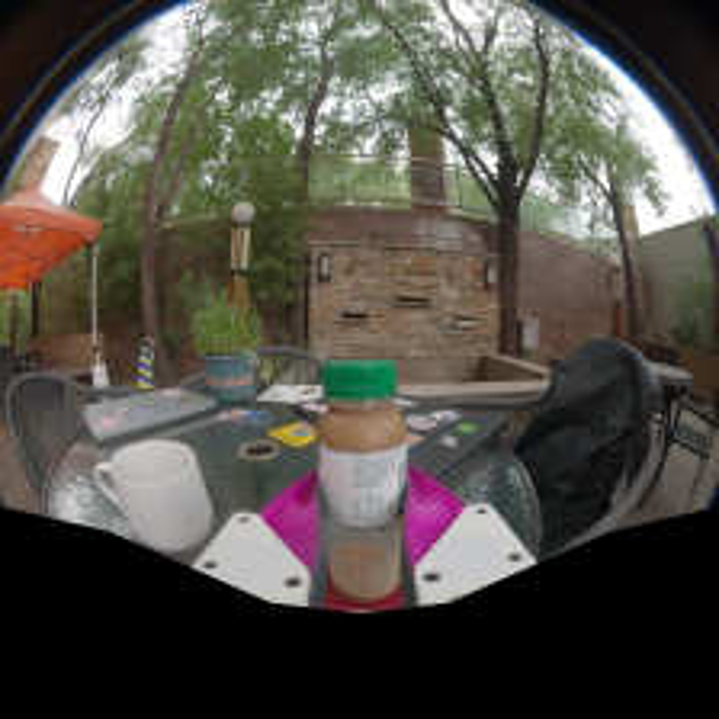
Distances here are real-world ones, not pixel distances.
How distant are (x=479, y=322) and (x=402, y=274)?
1.266 m

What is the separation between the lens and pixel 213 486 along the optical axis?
11.80 inches

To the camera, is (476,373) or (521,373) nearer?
(521,373)

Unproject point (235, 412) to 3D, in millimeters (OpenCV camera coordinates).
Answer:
(-278, 122, 580)

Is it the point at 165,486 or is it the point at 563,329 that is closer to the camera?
the point at 165,486

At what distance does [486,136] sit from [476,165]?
27.63 inches

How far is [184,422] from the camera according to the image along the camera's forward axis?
0.498 m

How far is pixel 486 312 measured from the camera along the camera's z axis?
3.639 metres

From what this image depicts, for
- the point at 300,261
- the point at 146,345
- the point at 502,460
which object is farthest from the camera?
the point at 300,261

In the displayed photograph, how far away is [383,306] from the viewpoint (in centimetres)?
365.9

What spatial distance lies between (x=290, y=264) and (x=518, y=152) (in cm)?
403.8

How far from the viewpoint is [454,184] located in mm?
3494

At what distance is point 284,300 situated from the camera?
3115mm

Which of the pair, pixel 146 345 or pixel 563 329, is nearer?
pixel 146 345

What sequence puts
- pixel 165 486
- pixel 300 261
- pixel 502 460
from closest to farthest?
pixel 165 486
pixel 502 460
pixel 300 261

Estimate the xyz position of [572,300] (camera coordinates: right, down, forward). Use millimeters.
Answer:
(3629, -986, 3664)

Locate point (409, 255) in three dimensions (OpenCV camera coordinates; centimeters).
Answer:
(66.7, -138.5, 357.2)

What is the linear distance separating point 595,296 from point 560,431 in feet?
17.336

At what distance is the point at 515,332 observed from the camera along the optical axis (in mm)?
3563

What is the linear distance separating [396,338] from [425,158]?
2843mm

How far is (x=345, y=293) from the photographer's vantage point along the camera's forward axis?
363.6cm

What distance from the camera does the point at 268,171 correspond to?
8.710 ft

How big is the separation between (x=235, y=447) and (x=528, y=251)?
459.7 centimetres
